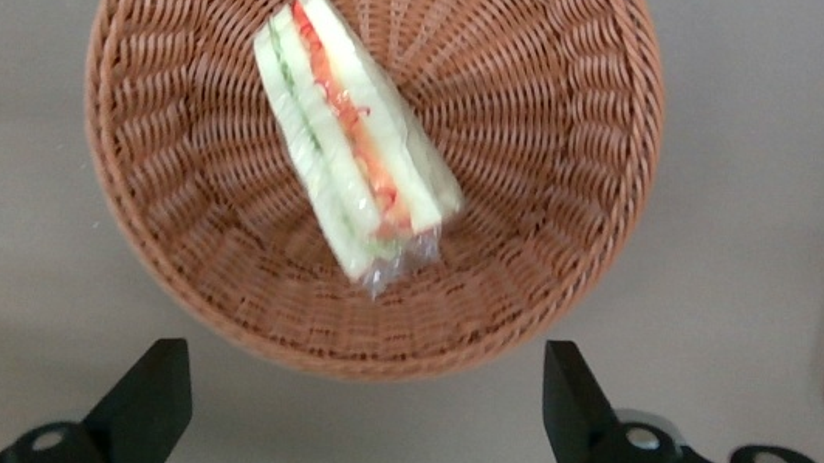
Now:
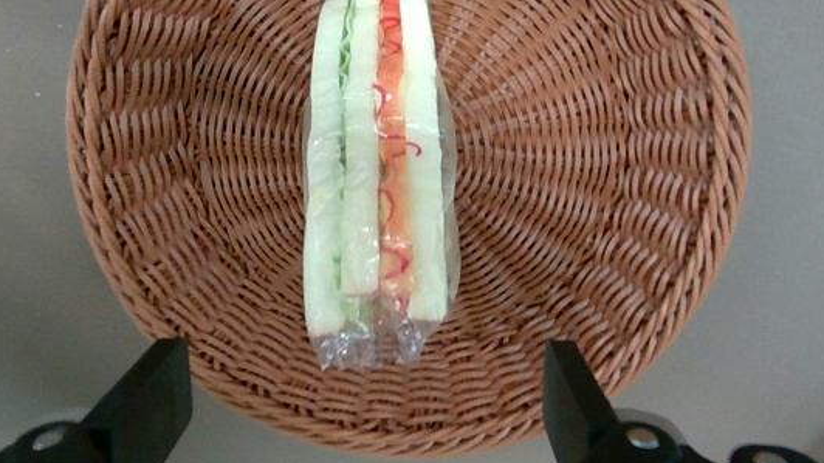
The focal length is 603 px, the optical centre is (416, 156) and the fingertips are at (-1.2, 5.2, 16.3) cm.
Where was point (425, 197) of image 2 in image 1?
[386, 141]
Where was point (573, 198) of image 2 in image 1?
[532, 134]
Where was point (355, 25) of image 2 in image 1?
[282, 45]
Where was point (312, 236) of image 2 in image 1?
[320, 210]
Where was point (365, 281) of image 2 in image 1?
[368, 220]
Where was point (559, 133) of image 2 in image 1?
[509, 78]
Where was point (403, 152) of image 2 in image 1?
[357, 118]
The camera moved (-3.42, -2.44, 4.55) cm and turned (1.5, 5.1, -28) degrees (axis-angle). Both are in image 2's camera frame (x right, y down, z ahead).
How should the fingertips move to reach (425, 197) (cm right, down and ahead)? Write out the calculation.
In image 1: (386, 141)
Lens distortion: small
Corrected for the turn = (386, 141) rotated by (-1.5, -5.1, 28) degrees = (341, 131)
Disparity in x = 341 - 425 = -84 px
Pixels from centre = 341 - 416 = -75 px
Depth = (focal length * move right - pixels from centre * move ahead) / disparity = (603 * (-3.42) - (-75) * 4.55) / (-84) = (-2062.26 - (-341.25)) / (-84) = -1721.01 / (-84) = 20.5 cm
Right of the camera = (x - centre x) * depth / focal length = (425 - 416) * 20.5 / 603 = 0.3 cm
Down from the camera = (y - centre y) * depth / focal length = (197 - 156) * 20.5 / 603 = 1.4 cm
From the fingertips = (right, down, depth) - fingertips = (0.3, 1.4, 20.5) - (-1.2, 5.2, 16.3) = (1.5, -3.8, 4.2) cm
Between the fingers? no
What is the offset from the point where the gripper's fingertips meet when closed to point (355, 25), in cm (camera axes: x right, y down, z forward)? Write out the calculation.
In image 1: (282, 45)
Lens distortion: small
Corrected for the turn = (282, 45) rotated by (-1.5, -5.1, 28) degrees = (293, -5)
Disparity in x = 293 - 355 = -62 px
Pixels from centre = 293 - 416 = -123 px
Depth = (focal length * move right - pixels from centre * move ahead) / disparity = (603 * (-3.42) - (-123) * 4.55) / (-62) = (-2062.26 - (-559.65)) / (-62) = -1502.61 / (-62) = 24.2 cm
Right of the camera = (x - centre x) * depth / focal length = (355 - 416) * 24.2 / 603 = -2.4 cm
Down from the camera = (y - centre y) * depth / focal length = (25 - 156) * 24.2 / 603 = -5.3 cm
From the fingertips = (right, down, depth) - fingertips = (-2.4, -5.3, 24.2) - (-1.2, 5.2, 16.3) = (-1.2, -10.5, 7.9) cm
Between the fingers? no
